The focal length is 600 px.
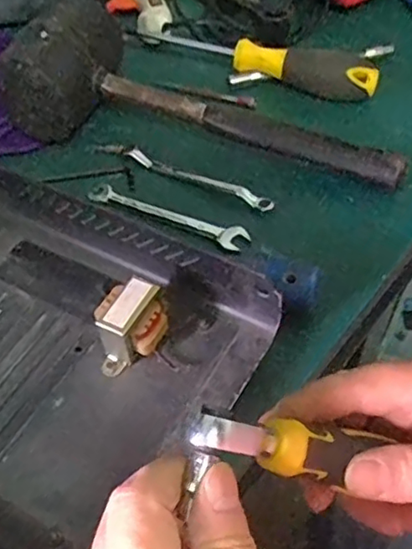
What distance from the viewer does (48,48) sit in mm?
442

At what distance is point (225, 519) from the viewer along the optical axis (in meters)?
0.190

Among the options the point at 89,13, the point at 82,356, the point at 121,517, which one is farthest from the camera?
the point at 89,13

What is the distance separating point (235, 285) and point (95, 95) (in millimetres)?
206

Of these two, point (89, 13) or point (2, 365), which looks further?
point (89, 13)

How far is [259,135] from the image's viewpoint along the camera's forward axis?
1.433 ft

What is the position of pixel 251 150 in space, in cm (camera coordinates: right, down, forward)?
(3.3, -8.6, 43.8)

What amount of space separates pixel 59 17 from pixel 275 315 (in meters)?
0.279

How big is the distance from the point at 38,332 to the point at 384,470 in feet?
0.709

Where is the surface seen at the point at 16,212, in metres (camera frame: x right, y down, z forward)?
(-0.124, -0.040, 0.407)

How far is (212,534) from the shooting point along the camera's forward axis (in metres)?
0.187

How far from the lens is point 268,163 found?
1.420 ft

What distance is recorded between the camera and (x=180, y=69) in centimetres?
53.6

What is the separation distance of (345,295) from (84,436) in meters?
0.182

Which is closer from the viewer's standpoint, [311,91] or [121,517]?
[121,517]

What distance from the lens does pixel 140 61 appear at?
545 millimetres

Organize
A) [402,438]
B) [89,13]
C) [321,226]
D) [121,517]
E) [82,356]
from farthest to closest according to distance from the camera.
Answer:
[89,13] → [321,226] → [82,356] → [402,438] → [121,517]

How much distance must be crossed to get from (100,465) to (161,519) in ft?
0.409

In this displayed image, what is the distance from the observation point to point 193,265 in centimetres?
34.2

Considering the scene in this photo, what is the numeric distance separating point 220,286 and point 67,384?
101mm

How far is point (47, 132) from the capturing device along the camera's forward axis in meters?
0.459

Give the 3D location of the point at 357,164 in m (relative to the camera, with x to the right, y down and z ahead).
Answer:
(0.104, -0.074, 0.422)
